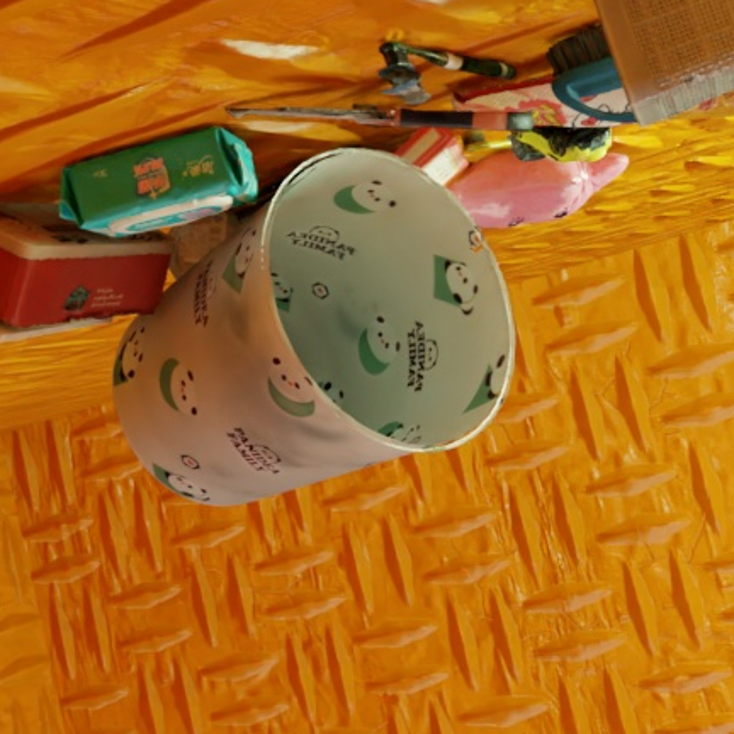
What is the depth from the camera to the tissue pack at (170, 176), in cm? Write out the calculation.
Edge pixels: (58, 210), (254, 162)
Actual size across the line of sight ≈ 13.9 cm
Apparent size = √((254 - 58)² + (210 - 162)²) = 202 px
Focal length ≈ 1560 px
Depth = focal length · actual size / apparent size = 1560 · 13.9 / 202 = 107.3 cm
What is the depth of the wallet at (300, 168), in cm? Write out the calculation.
Edge pixels: (231, 216), (346, 147)
Actual size across the line of sight ≈ 11.1 cm
Apparent size = √((346 - 231)² + (216 - 147)²) = 134 px
Depth = focal length · actual size / apparent size = 1560 · 11.1 / 134 = 129.2 cm
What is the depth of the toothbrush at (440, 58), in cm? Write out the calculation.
Edge pixels: (380, 52), (516, 68)
Actual size across the line of sight ≈ 8.9 cm
Apparent size = √((516 - 380)² + (68 - 52)²) = 137 px
Depth = focal length · actual size / apparent size = 1560 · 8.9 / 137 = 101.3 cm
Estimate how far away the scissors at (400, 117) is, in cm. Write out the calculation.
Edge pixels: (227, 111), (536, 123)
Actual size across the line of sight ≈ 20.9 cm
Apparent size = √((536 - 227)² + (123 - 111)²) = 309 px
Depth = focal length · actual size / apparent size = 1560 · 20.9 / 309 = 105.5 cm
